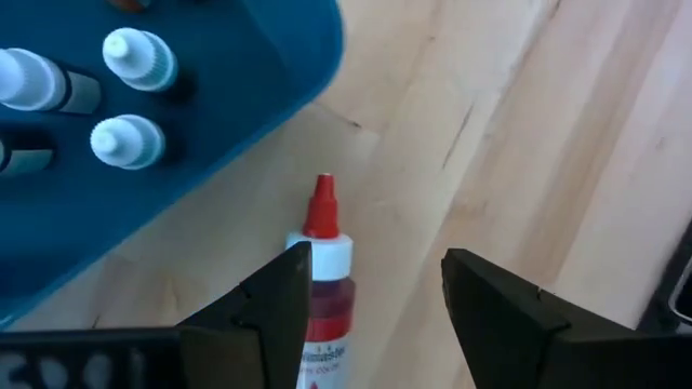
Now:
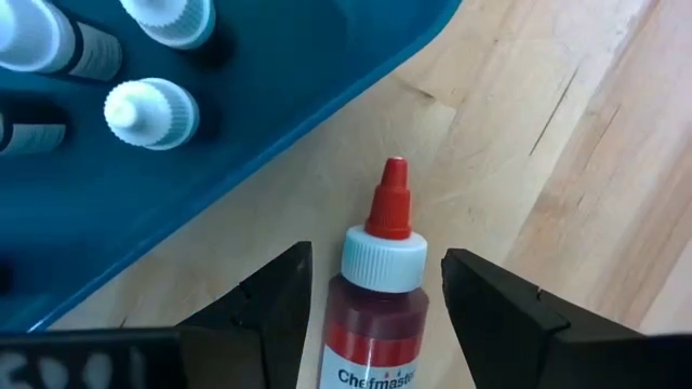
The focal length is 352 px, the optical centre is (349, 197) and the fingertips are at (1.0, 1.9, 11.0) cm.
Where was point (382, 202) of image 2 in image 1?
[315, 210]
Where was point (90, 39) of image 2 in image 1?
[77, 84]
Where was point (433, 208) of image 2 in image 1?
[363, 214]
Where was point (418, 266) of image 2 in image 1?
[346, 259]
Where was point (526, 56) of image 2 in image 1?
[433, 94]
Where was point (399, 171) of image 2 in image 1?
[327, 184]
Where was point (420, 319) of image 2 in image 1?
[349, 302]
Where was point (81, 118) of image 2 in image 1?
[66, 144]
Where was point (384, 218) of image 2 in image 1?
[316, 223]
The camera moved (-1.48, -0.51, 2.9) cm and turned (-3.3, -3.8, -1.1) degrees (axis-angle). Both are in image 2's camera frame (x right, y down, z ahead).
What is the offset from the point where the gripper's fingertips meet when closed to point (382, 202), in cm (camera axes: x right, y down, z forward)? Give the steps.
Match in image 1: (315, 210)
Lens distortion: small
Without the rotation = (315, 210) rotated by (3.3, 3.8, 1.1) degrees = (338, 189)
Parallax in x = 338 - 382 = -44 px
Pixels from centre = 338 - 349 = -11 px
Depth = (focal length * move right - pixels from centre * move ahead) / parallax = (352 * (-1.48) - (-11) * 2.9) / (-44) = (-520.96 - (-31.9)) / (-44) = -489.06 / (-44) = 11.1 cm
Right of the camera = (x - centre x) * depth / focal length = (382 - 349) * 11.1 / 352 = 1.0 cm
Down from the camera = (y - centre y) * depth / focal length = (202 - 197) * 11.1 / 352 = 0.2 cm
From the fingertips = (right, down, depth) - fingertips = (1.0, 0.2, 11.1) - (1.0, 1.9, 11.0) = (0.0, -1.7, 0.1) cm
Is that point where the fingertips would close? maybe
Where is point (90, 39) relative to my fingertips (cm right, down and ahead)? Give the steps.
Match in image 1: (77, 84)
Lens distortion: small
Without the rotation = (77, 84) rotated by (3.3, 3.8, 1.1) degrees = (110, 62)
Parallax in y = 62 - 39 = 23 px
Pixels from centre = 62 - 197 = -135 px
Depth = (focal length * move down - pixels from centre * move ahead) / parallax = (352 * (-0.51) - (-135) * 2.9) / 23 = (-179.52 - (-391.5)) / 23 = 211.98 / 23 = 9.2 cm
Right of the camera = (x - centre x) * depth / focal length = (90 - 349) * 9.2 / 352 = -6.8 cm
Down from the camera = (y - centre y) * depth / focal length = (39 - 197) * 9.2 / 352 = -4.1 cm
From the fingertips = (right, down, depth) - fingertips = (-6.8, -4.1, 9.2) - (1.0, 1.9, 11.0) = (-7.8, -6.0, -1.8) cm
Is that point where the fingertips would close? no
